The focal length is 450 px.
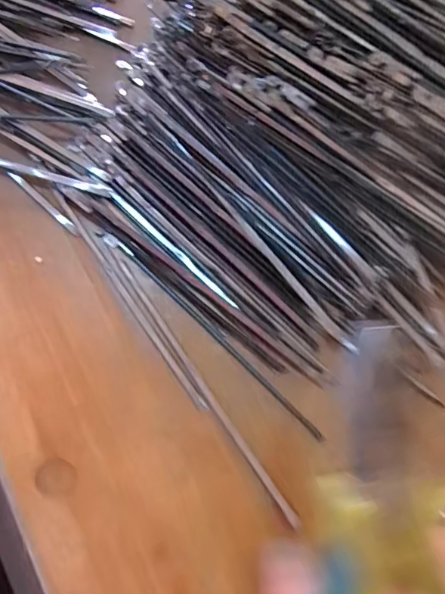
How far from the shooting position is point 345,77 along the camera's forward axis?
209mm

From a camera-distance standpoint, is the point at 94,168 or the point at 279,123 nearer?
the point at 279,123

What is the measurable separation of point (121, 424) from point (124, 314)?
5.7 cm

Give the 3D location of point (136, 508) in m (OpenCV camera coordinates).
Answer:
(-0.046, 0.101, 0.260)

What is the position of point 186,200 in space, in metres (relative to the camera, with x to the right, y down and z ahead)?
(-0.023, -0.061, 0.267)

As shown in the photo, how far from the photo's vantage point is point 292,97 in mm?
221

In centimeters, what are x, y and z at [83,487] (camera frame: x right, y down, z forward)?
(-7.4, 9.2, 25.8)

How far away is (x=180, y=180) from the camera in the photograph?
0.873 feet

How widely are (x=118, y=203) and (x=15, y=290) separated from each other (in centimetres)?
7.9

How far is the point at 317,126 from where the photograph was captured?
8.96 inches

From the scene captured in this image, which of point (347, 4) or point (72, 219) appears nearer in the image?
point (347, 4)

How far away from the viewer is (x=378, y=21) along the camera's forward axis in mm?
205

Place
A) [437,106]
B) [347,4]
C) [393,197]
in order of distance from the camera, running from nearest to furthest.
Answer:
[347,4], [437,106], [393,197]

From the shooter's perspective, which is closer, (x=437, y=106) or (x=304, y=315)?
(x=437, y=106)

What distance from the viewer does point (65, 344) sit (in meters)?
0.262

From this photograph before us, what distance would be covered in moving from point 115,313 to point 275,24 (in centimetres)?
18.0

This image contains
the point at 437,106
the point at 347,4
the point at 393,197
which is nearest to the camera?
the point at 347,4

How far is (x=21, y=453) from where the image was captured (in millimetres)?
256

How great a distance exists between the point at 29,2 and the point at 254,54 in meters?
0.183

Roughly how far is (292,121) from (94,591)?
9.95 inches

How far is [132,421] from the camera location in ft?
0.868

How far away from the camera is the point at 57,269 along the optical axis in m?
0.264

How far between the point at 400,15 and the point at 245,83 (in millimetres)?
84
